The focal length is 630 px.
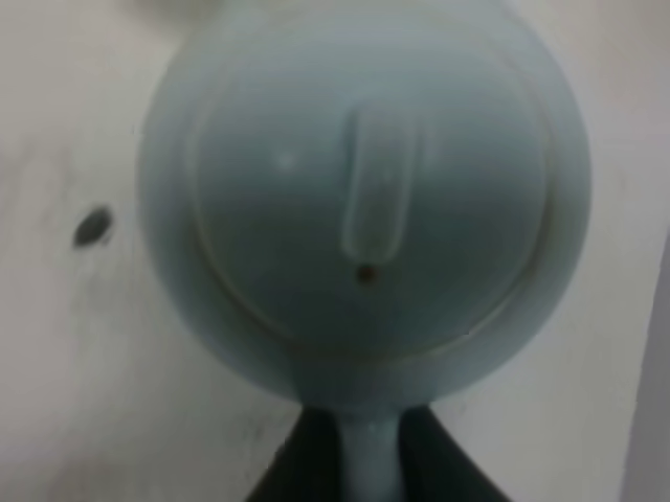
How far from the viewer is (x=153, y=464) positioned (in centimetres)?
20.1

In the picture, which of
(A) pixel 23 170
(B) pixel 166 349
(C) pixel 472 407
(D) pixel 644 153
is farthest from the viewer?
(D) pixel 644 153

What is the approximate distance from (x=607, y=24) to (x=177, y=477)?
0.269 metres

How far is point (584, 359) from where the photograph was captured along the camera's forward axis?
35.9 cm

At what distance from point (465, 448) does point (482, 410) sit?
19mm

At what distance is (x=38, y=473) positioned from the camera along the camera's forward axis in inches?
7.04

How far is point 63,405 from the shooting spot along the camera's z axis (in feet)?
0.586

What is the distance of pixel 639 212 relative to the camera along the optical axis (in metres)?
0.367

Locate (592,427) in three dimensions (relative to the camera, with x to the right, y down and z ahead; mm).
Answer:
(155, 103, 380)

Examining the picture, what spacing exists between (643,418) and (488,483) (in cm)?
39.8

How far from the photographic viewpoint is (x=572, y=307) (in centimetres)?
33.7

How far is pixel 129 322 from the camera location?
18.5 cm

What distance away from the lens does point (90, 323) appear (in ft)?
0.584

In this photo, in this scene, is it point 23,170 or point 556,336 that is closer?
point 23,170

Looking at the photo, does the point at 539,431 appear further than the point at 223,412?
Yes

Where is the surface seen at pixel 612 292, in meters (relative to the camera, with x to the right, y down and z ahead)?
(0.161, 0.021, 0.367)

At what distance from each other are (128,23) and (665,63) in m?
0.297

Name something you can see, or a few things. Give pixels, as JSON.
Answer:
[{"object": "blue porcelain teapot", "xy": [366, 198]}]
